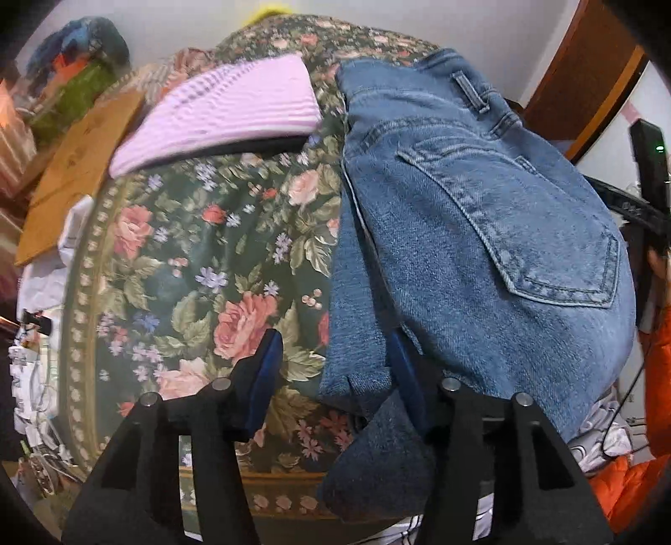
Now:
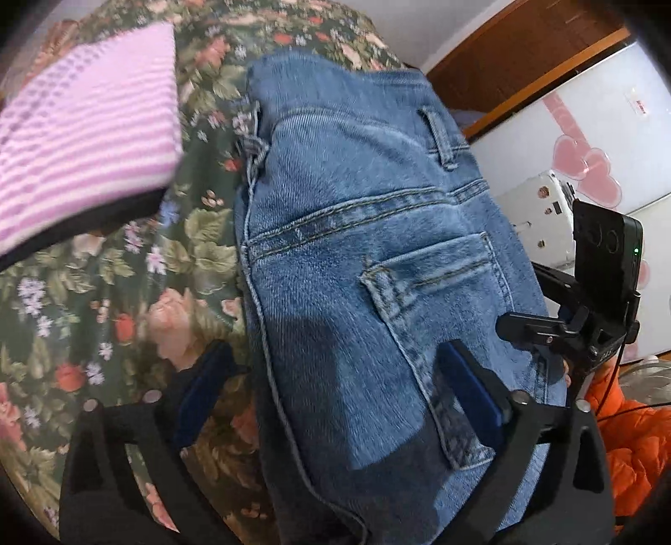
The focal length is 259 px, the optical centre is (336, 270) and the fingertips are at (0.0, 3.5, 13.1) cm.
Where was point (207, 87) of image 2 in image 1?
[333, 93]
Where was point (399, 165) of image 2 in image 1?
[429, 109]
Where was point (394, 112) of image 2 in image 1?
[431, 84]
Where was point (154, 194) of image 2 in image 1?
[301, 139]
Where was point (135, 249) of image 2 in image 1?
[285, 164]
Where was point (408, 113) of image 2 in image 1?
[445, 84]
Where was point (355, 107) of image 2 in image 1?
[398, 84]
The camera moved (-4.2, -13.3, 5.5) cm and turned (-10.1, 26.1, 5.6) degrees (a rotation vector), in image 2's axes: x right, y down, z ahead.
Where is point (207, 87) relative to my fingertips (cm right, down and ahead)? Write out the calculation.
Same point in image 1: (333, 93)
Lens distortion: too large to triangulate
Depth by eye ≈ 17.2 cm
Right of the camera ≈ -11.9 cm
Down from the camera ≈ -17.0 cm
Offset = (right, down, depth) - fingertips = (-11.9, -17.0, 17.2) - (0.0, 3.5, 13.1) = (-11.9, -20.5, 4.1) cm
If I closed now, would that point be between the fingertips? no
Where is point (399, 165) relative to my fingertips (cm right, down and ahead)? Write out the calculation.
Same point in image 1: (429, 109)
Lens distortion: too large to triangulate
Depth by eye ≈ 11.9 cm
Right of the camera ≈ 3.1 cm
Down from the camera ≈ -5.2 cm
Offset = (right, down, depth) - fingertips = (3.1, -5.2, 11.9) - (0.0, 3.5, 13.1) = (3.1, -8.7, -1.2) cm
If I closed now, would that point be between the fingertips? no
